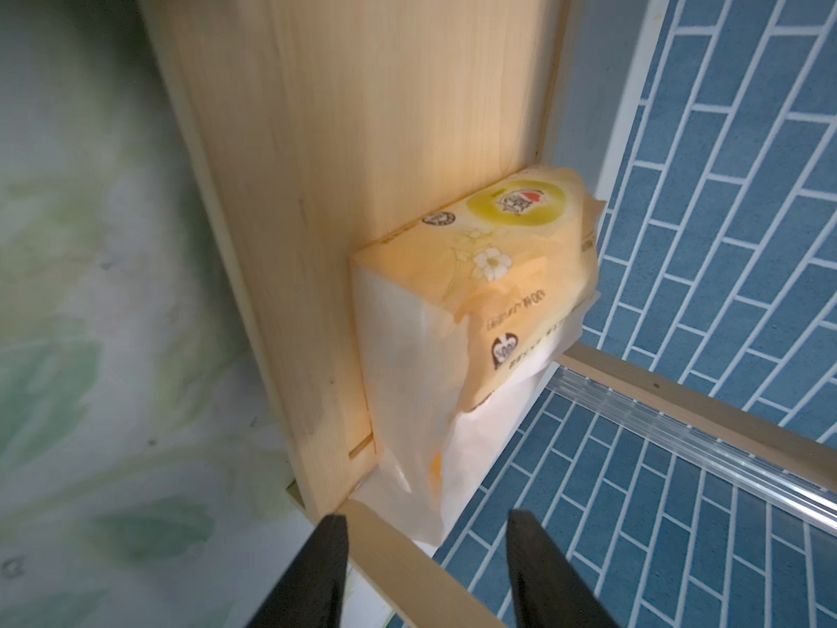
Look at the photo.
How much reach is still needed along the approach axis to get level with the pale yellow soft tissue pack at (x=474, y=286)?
3.0 cm
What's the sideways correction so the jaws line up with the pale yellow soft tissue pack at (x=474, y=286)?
1.5 cm right
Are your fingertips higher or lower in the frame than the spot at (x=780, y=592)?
higher
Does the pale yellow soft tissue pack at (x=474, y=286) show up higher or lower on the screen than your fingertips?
higher
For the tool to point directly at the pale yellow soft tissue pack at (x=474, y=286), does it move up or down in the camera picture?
up
